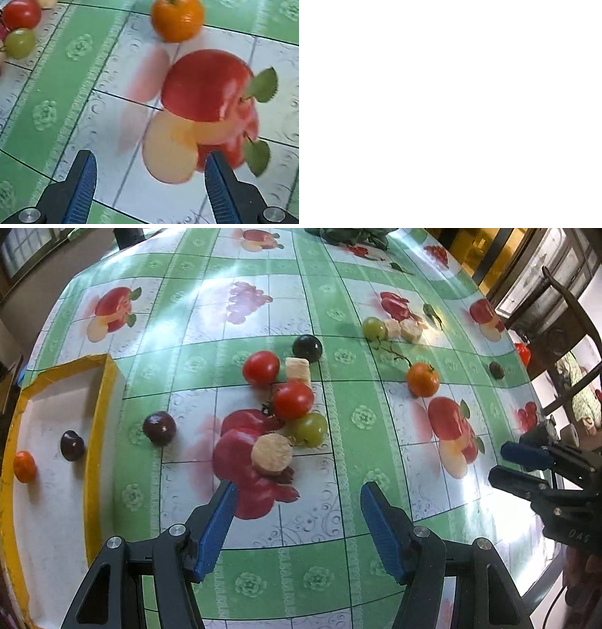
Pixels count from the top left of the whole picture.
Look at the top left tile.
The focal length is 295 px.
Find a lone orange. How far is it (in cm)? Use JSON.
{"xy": [177, 16], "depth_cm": 18.1}
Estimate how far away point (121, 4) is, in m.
0.232
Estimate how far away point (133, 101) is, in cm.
19.4
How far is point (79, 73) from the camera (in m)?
0.214
